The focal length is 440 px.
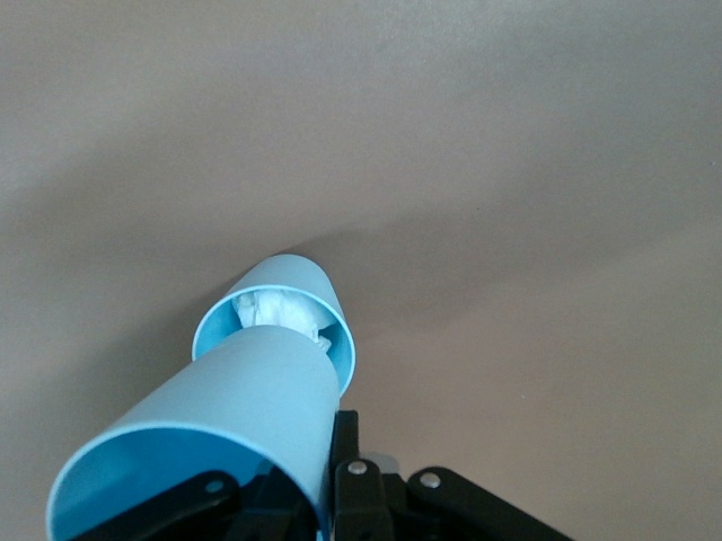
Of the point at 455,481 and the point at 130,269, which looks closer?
the point at 455,481

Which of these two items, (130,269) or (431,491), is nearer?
(431,491)

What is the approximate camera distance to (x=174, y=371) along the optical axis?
0.300 metres

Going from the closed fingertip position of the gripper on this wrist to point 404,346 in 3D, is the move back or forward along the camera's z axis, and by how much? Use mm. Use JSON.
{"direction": "forward", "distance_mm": 143}

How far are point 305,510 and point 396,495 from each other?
2.4 cm

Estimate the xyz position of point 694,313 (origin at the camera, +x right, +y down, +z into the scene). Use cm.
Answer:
(23.6, 3.0, 30.9)

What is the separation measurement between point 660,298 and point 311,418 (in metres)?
0.280

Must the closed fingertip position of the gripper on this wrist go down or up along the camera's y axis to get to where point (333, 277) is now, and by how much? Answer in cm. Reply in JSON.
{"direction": "up", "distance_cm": 5.6}

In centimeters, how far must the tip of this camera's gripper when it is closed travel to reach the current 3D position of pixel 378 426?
17.5

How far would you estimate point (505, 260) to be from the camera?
0.950 feet

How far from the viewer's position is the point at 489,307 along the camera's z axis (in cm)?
30.0

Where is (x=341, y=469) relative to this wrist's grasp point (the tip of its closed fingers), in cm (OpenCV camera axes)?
(0.5, -0.7, -4.7)

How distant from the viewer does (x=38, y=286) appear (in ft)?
0.908

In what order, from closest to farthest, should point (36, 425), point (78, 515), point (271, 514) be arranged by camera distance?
point (271, 514), point (78, 515), point (36, 425)

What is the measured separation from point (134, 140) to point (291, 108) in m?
0.093

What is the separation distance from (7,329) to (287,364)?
246 mm

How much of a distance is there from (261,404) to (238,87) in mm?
192

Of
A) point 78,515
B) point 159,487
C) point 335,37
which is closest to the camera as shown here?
point 78,515

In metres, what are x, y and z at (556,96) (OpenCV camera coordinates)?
(0.114, -0.104, 0.257)

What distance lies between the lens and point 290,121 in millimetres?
254

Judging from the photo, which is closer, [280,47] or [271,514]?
[271,514]

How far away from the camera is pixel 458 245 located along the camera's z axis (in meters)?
0.285

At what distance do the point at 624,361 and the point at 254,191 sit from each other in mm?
288

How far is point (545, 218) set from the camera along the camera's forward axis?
281mm

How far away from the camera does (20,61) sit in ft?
0.770

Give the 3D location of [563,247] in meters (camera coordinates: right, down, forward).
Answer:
(0.132, -0.016, 0.288)

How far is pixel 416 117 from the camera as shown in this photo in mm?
257
